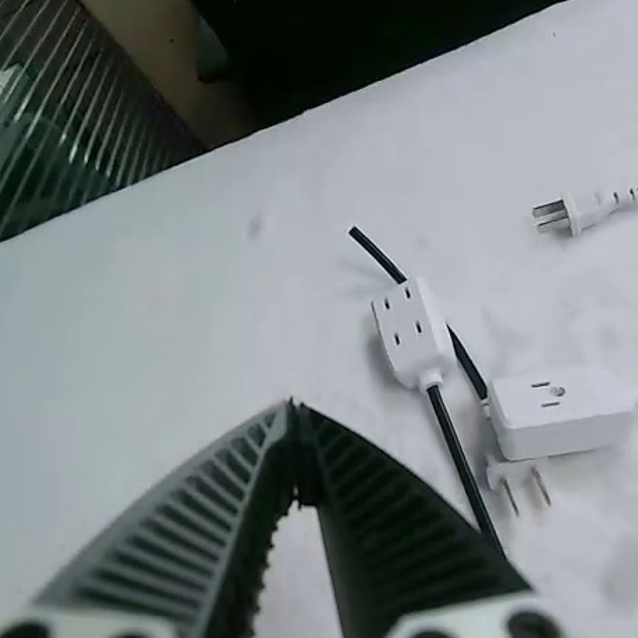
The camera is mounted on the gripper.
The physical width of the small white socket block located at [408, 329] comes out to 0.031 m.
The loose two-prong plug located at [509, 472] and the larger white socket located at [564, 408] are 0.035 m apart.
Of the two, the larger white socket located at [564, 408] and the small white socket block located at [408, 329], the farther is the small white socket block.
